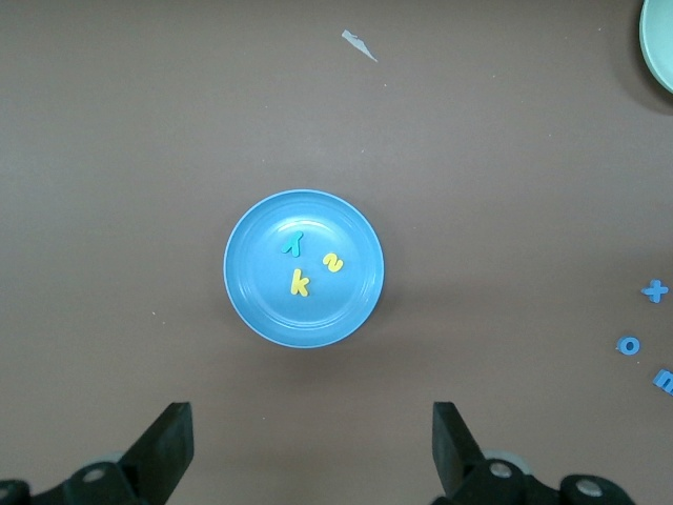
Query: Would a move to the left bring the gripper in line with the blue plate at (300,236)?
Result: Yes
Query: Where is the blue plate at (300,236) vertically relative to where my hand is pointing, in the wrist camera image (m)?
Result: Up: 0.06 metres
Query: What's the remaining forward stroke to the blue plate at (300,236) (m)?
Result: 0.36 metres
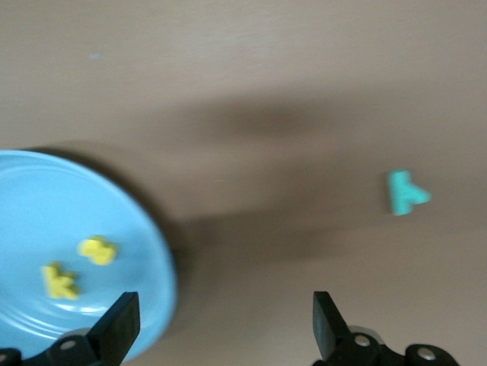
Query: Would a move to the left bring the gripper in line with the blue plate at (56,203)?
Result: Yes
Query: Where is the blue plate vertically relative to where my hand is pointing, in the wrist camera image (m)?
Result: Up: 0.04 metres
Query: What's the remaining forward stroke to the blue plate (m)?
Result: 0.06 metres
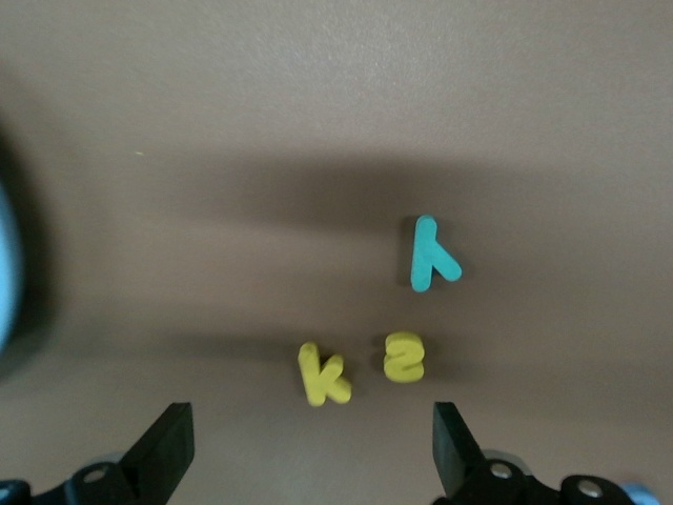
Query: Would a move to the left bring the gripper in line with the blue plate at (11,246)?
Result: Yes
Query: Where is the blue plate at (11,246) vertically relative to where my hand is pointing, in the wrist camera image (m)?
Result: Up: 0.07 metres
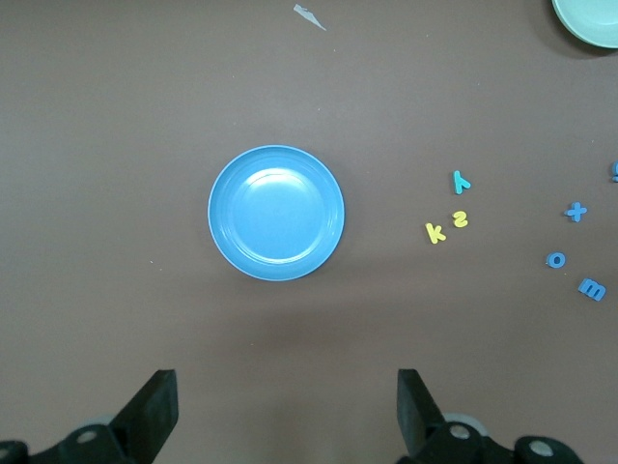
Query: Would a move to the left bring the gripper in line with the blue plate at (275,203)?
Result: Yes
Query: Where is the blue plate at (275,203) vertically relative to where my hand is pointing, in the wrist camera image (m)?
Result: Up: 0.08 metres
